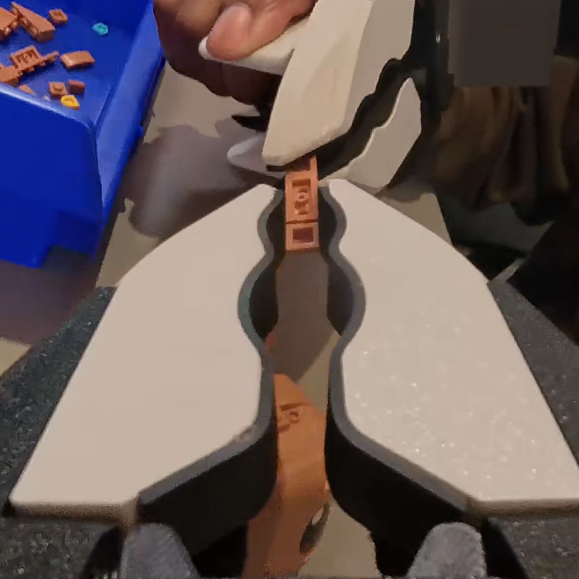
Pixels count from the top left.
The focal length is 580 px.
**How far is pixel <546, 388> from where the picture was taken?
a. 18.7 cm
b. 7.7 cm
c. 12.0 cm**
b. 7.7 cm

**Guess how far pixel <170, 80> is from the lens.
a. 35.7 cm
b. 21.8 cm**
a. 35.7 cm

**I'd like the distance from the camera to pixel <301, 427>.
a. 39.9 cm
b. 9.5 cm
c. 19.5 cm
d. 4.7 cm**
c. 19.5 cm

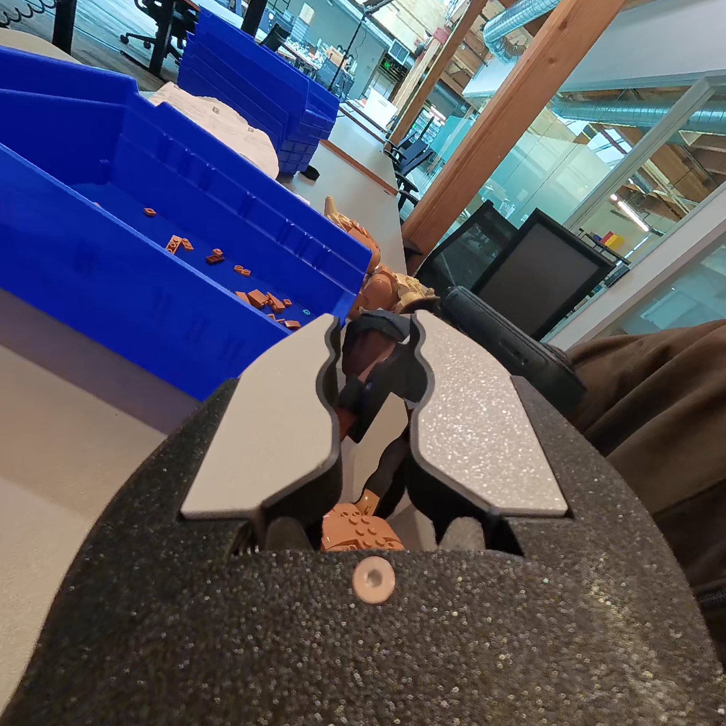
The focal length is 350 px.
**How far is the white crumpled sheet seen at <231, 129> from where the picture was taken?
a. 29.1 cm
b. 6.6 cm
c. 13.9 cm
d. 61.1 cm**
d. 61.1 cm

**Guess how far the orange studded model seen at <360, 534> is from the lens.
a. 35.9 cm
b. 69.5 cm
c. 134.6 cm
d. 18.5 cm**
d. 18.5 cm

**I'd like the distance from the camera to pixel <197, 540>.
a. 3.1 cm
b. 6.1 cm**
b. 6.1 cm

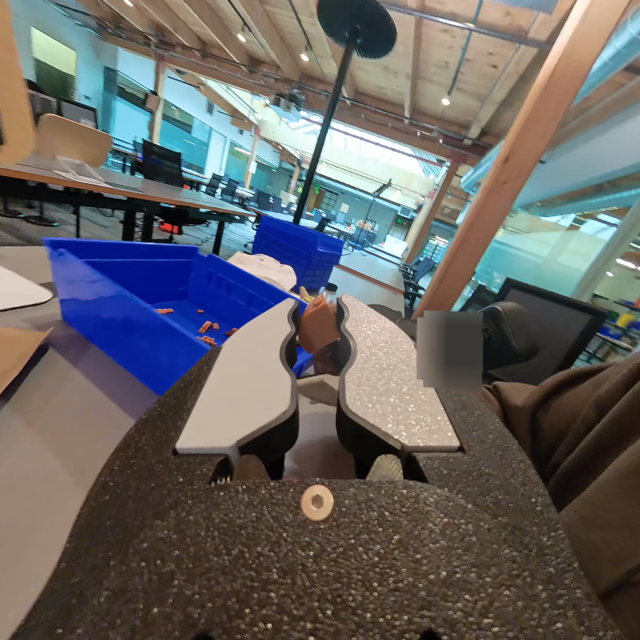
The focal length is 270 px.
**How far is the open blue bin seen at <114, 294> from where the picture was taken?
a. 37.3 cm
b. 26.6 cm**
b. 26.6 cm

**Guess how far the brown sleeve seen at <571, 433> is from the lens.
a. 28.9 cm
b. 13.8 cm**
a. 28.9 cm

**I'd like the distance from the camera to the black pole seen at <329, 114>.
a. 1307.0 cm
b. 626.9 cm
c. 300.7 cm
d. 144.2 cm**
d. 144.2 cm

